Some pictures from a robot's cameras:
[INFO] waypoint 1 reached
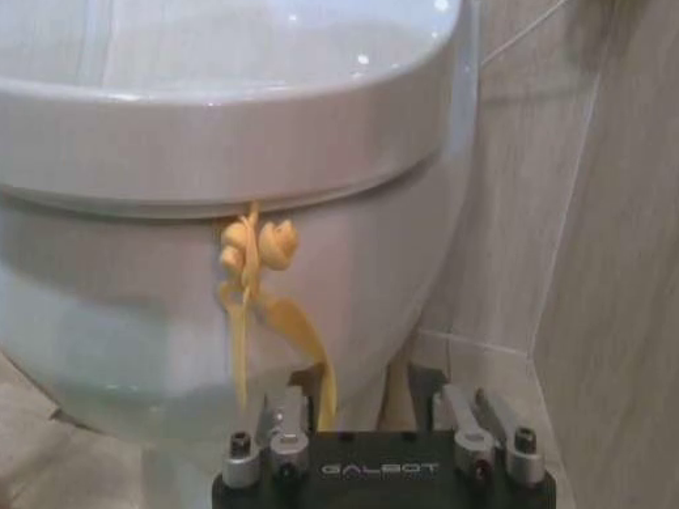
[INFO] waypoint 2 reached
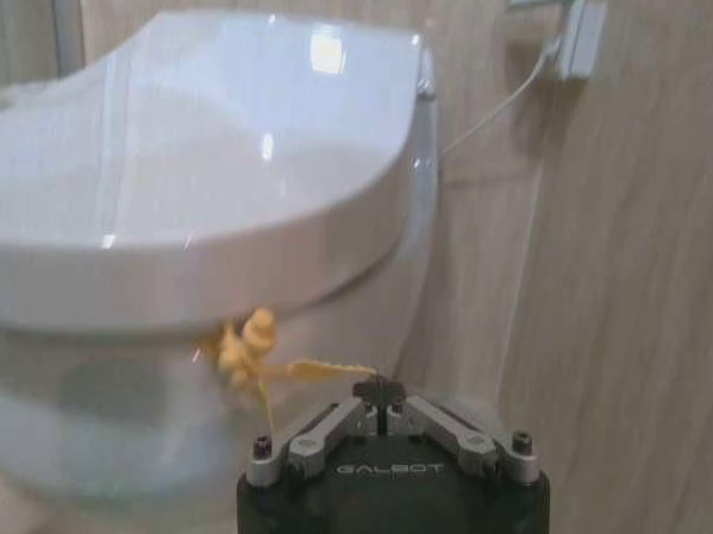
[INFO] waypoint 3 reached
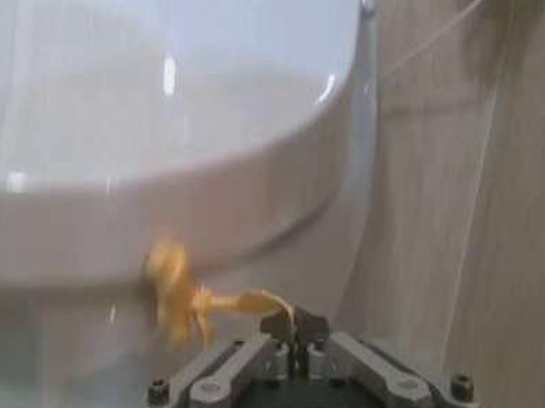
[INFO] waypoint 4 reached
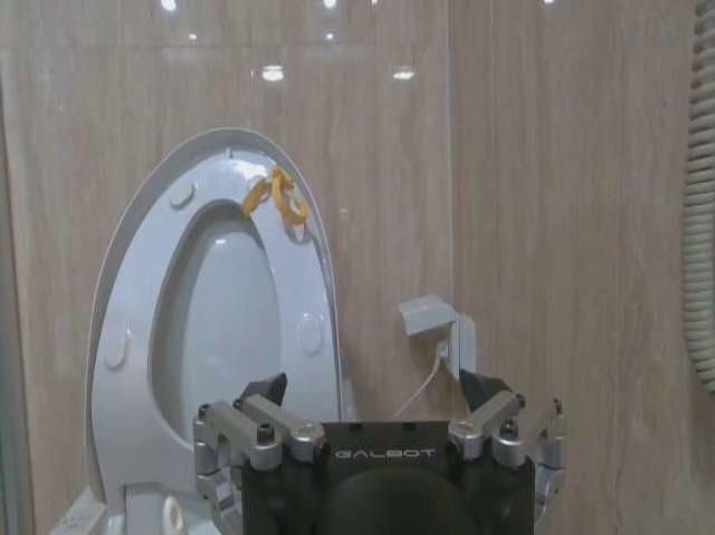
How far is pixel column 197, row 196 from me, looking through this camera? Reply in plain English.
Maybe 60.1cm.
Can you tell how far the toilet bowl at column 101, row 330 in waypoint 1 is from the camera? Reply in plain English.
It's roughly 19.6cm from the lens.
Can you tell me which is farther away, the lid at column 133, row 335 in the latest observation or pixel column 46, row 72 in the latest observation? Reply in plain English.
Pixel column 46, row 72 in the latest observation is farther.
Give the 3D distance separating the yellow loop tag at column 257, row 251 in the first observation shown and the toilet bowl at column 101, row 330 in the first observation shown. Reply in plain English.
Approximately 7.8cm.
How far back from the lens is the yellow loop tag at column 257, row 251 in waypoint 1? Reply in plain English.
18.9cm or so.
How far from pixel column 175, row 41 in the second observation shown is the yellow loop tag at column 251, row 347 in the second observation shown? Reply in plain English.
Somewhere around 42.0cm.
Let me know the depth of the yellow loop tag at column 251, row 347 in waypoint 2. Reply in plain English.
Roughly 20.7cm from the viewpoint.
